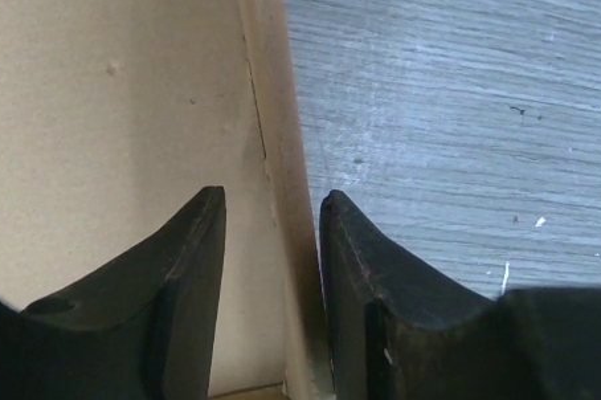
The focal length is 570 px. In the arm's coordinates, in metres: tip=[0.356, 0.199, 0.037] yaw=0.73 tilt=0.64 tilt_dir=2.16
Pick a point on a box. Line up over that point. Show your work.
Box: at (8, 58)
Where the gripper would land: (268, 202)
Error right in the picture ≈ -0.069 m
Error up in the picture ≈ 0.036 m
Picture right, in the arm's axes = (cos(yaw), sin(yaw)) = (cos(0.73), sin(0.73)) = (0.745, 0.667)
Picture up, in the arm's axes = (-sin(yaw), cos(yaw)) = (-0.667, 0.745)
Move = error right · picture right + error up · picture up = -0.069 · (0.745, 0.667) + 0.036 · (-0.667, 0.745) = (-0.075, -0.019) m
New position = tip + move = (0.356, 0.199) + (-0.075, -0.019) = (0.281, 0.180) m
Distance to move = √((-0.075)² + (-0.019)²) = 0.077 m
Lined up to begin with (within 0.02 m)? 0.077 ≥ 0.02, so no
